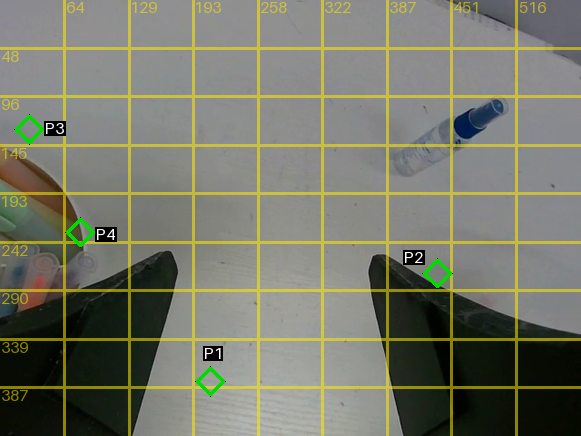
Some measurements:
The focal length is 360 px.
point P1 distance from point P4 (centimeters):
16.7
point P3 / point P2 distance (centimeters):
41.9
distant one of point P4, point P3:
point P3
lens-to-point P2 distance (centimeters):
38.5
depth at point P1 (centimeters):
30.0
